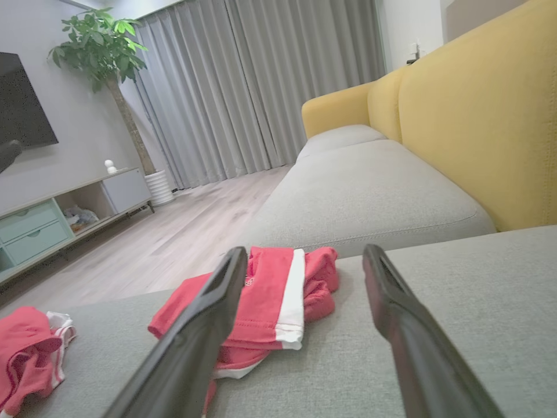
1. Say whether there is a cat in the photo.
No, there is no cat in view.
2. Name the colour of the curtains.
Grey
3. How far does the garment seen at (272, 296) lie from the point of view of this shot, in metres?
Looks like 0.26 meters.
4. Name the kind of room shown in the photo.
A living room
